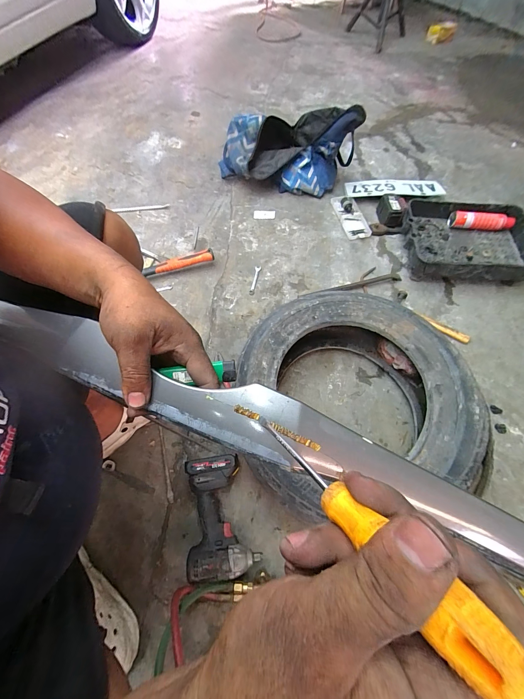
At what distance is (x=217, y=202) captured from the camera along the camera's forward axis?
1.116 m

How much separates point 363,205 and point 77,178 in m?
1.221

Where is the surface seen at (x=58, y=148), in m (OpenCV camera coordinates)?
(-0.896, -0.882, 1.238)

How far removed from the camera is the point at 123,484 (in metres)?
0.656

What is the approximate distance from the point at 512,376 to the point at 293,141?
3.847ft

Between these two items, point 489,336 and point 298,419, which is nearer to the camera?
point 298,419

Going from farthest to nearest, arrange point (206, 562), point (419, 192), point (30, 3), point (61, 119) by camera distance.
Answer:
point (30, 3) → point (61, 119) → point (419, 192) → point (206, 562)

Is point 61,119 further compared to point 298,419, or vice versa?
point 61,119

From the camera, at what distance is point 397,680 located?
99 millimetres

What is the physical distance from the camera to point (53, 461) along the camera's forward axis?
28.6 centimetres

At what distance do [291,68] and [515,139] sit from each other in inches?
57.28

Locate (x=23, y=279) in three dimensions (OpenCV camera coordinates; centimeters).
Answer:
(-28.5, -8.4, 33.7)

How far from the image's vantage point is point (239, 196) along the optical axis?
1.154m

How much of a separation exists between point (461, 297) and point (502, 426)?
42.6cm

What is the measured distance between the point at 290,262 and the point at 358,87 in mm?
1631

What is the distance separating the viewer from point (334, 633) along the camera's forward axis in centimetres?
9.7

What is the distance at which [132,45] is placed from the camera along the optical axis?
1777 millimetres

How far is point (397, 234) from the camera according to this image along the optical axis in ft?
3.502

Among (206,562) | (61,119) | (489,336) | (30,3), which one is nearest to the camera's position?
(206,562)

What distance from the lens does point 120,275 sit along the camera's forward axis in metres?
0.272

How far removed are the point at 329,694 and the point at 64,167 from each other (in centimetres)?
170.6

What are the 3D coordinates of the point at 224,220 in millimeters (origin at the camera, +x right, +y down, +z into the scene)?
(-143, -495, 1084)
